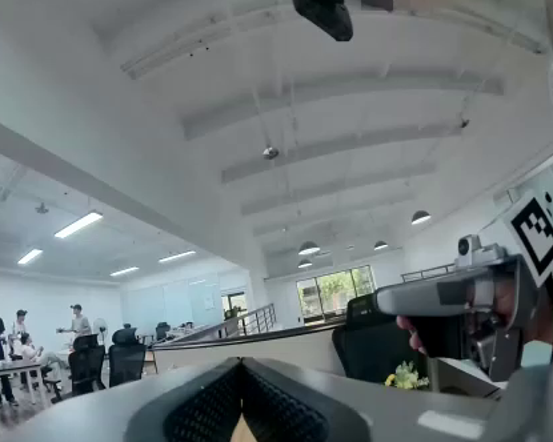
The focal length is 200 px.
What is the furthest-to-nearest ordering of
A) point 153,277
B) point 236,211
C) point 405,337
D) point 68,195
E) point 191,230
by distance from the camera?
1. point 153,277
2. point 236,211
3. point 68,195
4. point 191,230
5. point 405,337

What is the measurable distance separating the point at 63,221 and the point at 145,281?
348.5 cm

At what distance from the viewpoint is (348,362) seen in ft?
3.063

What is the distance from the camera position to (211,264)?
606.0cm

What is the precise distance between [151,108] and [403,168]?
6041mm

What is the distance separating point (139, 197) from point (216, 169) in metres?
2.645

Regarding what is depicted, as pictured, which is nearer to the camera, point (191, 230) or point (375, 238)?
point (191, 230)

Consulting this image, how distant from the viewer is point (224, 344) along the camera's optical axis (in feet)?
3.747

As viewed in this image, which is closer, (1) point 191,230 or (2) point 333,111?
(1) point 191,230

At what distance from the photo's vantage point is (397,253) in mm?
6724

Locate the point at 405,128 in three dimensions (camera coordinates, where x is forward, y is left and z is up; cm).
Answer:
(406.4, -281.2, 207.8)

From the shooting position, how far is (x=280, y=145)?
3.818 meters

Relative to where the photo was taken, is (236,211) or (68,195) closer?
(68,195)

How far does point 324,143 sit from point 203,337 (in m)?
4.076

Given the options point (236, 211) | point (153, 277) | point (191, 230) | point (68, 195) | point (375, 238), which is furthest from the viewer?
point (375, 238)

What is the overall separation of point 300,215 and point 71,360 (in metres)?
6.007

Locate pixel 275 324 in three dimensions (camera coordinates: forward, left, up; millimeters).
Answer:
(5899, -30, -3297)

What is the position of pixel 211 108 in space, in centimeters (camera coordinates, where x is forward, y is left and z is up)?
(259.5, 84.0, 159.0)

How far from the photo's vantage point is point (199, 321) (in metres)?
5.249

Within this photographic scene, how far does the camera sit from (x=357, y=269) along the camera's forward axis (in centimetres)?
658.7

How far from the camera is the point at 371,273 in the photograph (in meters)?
6.497

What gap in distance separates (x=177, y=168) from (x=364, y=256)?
646.0 cm

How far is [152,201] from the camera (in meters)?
1.611
